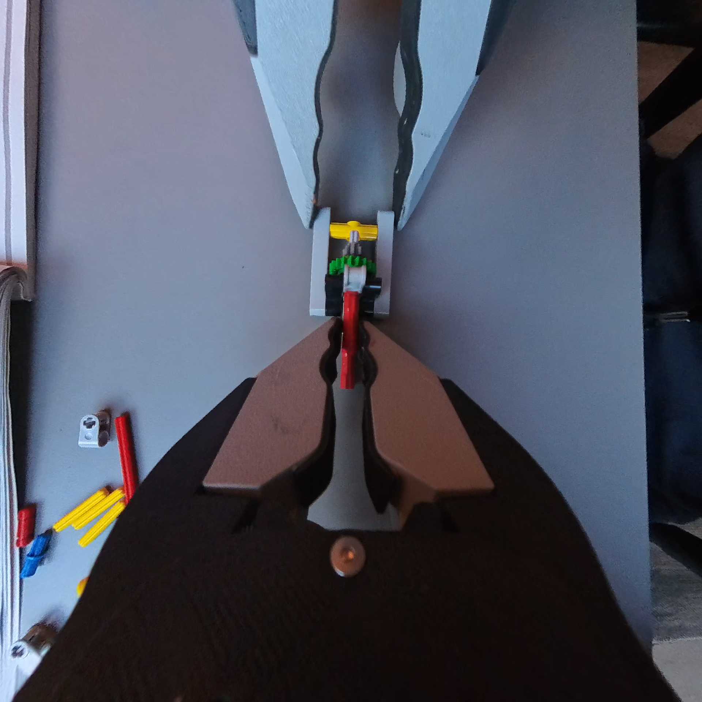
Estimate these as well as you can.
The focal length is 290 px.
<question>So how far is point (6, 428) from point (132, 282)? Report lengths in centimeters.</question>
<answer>~8.0 centimeters</answer>
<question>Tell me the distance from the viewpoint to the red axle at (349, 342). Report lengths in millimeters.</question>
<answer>~131 millimeters</answer>
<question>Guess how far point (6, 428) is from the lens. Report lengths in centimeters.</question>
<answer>~12.6 centimeters</answer>
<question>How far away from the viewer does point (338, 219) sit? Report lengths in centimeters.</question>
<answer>~16.0 centimeters</answer>
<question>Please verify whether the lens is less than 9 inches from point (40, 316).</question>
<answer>yep</answer>
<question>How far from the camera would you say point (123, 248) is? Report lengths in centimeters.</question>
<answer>~14.5 centimeters</answer>
